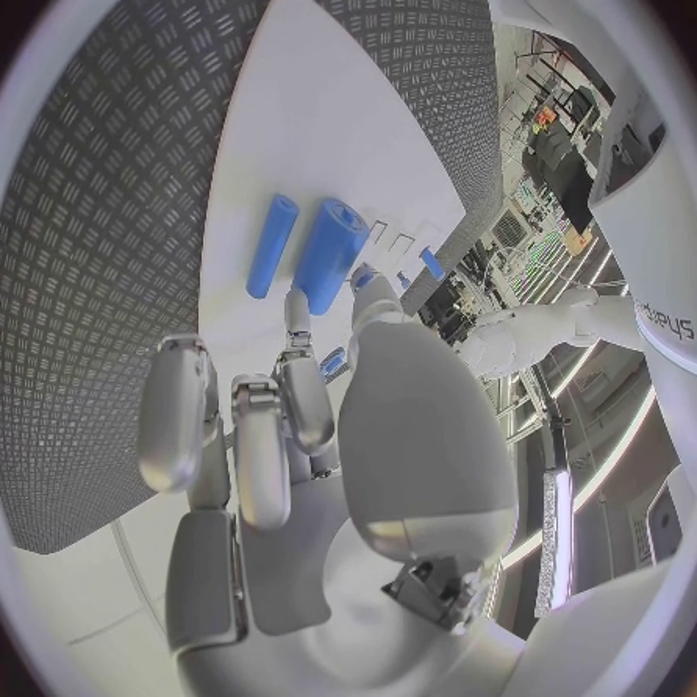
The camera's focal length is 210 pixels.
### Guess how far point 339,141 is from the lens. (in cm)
Approximately 9.3 cm.

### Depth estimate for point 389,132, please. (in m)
Estimated at 0.105 m.

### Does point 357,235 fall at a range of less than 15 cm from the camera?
Yes

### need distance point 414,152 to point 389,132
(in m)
Best guess: 0.039 m.

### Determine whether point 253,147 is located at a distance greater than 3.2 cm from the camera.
Yes

